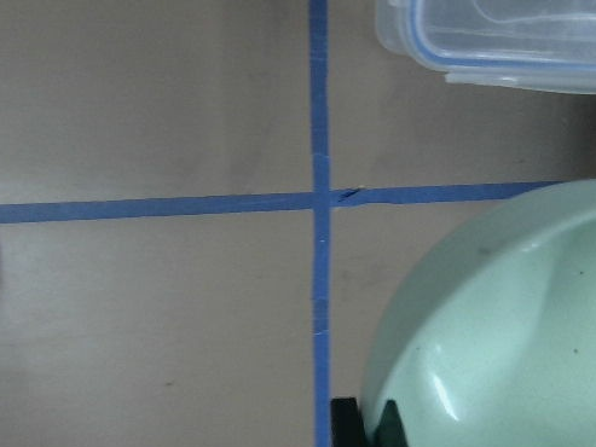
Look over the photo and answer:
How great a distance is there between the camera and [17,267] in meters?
0.304

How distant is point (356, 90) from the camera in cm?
30.5

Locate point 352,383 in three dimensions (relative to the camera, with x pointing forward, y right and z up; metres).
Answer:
(0.357, 0.035, -0.103)

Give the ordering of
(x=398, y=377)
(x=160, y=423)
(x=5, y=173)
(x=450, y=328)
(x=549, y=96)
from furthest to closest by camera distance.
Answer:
(x=160, y=423), (x=549, y=96), (x=5, y=173), (x=450, y=328), (x=398, y=377)

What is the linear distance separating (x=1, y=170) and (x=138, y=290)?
9.2 cm

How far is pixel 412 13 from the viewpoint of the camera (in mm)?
224

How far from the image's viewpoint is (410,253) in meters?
0.338

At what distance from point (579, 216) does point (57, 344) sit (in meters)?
0.282

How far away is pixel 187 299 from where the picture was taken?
1.064 ft

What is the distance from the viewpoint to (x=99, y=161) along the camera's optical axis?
295 mm

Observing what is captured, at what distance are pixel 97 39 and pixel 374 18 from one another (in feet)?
0.458

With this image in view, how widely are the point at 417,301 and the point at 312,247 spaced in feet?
0.574

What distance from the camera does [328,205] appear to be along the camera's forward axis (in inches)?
12.65

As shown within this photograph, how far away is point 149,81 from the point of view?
0.288 meters

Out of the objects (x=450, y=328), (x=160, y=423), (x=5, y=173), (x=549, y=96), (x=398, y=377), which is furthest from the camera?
(x=160, y=423)

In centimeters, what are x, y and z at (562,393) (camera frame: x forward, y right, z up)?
(18.8, 9.1, -5.8)

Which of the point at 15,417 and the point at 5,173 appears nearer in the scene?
the point at 5,173

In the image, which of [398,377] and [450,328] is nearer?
[398,377]

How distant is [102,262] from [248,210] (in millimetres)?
84

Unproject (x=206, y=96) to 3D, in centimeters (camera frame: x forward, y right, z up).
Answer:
(29.4, -4.7, 6.6)

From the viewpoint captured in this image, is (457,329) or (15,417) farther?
(15,417)

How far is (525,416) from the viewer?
0.192 meters

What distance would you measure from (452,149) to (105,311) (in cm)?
21.8
